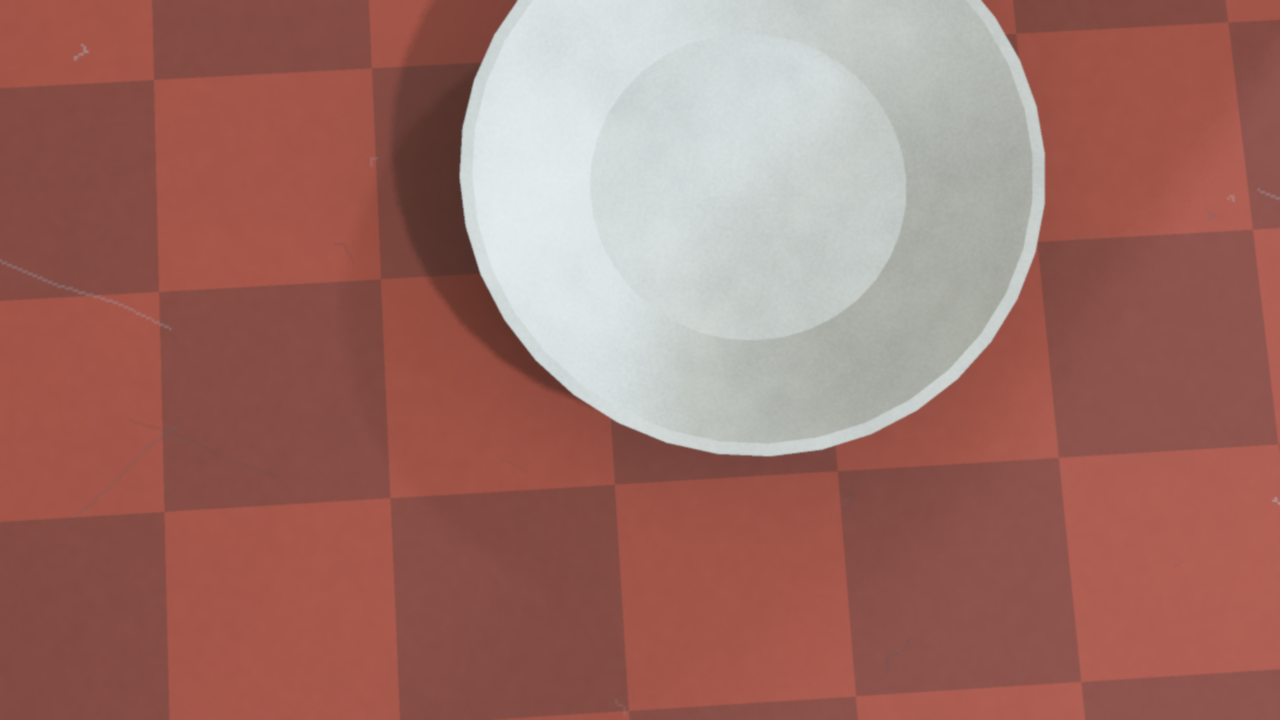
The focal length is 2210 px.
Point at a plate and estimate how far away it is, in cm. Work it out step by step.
Pixel: (753, 207)
Edge pixels: (467, 228), (1039, 228)
Size in the image = 1039 - 467 = 572 px
Physical size ≈ 14.0 cm
Distance from the camera = focal length · physical size / size in the image = 2210 · 14.0 / 572 = 54.1 cm
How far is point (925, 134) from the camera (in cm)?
55.9
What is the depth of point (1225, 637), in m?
0.55
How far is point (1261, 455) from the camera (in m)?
0.55
